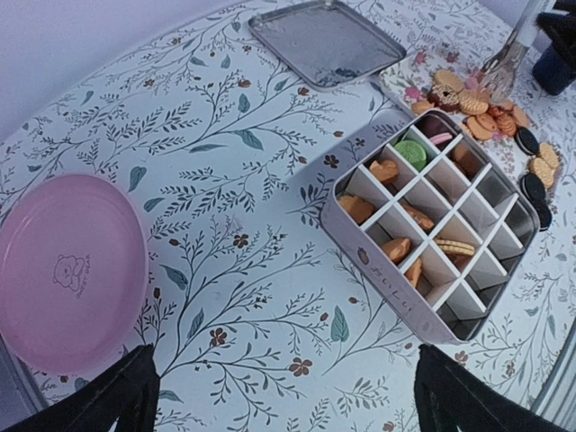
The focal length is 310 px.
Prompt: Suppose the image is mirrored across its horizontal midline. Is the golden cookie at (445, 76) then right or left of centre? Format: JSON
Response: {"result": "right"}

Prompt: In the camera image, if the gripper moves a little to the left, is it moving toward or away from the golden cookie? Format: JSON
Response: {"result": "away from"}

